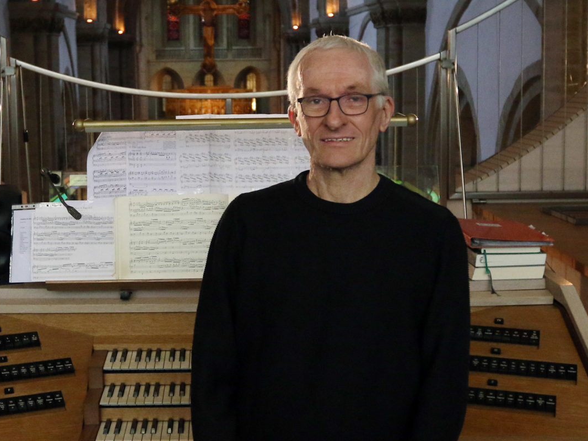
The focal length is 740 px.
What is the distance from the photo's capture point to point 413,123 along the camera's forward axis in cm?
257

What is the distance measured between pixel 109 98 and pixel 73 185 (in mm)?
10283

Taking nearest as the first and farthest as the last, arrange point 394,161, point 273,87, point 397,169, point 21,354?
1. point 21,354
2. point 397,169
3. point 394,161
4. point 273,87

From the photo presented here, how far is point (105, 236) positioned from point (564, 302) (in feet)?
4.54

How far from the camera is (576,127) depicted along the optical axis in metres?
5.99

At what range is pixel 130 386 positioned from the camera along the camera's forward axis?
2080 millimetres

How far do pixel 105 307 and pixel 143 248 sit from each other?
212mm

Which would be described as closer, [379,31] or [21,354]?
[21,354]

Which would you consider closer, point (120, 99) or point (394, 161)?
point (394, 161)

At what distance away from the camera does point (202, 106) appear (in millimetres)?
12830

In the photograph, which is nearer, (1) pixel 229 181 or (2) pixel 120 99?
(1) pixel 229 181

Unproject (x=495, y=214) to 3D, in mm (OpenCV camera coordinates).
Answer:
(1380, -40, 5181)

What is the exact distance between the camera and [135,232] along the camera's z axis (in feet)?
7.33

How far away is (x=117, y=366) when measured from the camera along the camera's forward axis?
2.08 metres

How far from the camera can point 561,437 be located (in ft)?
6.42

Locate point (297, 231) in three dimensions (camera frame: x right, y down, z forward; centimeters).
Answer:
(1, 2, 153)

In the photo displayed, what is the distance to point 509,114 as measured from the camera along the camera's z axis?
8.16 meters

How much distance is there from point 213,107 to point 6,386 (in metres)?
11.0

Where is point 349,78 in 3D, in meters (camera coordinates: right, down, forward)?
(0.11, -0.29, 1.49)

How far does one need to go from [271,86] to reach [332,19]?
2.88 metres

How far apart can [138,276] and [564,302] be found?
1.27m

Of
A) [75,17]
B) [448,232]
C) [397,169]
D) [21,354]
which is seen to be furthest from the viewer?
[75,17]

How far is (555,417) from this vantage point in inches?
79.2
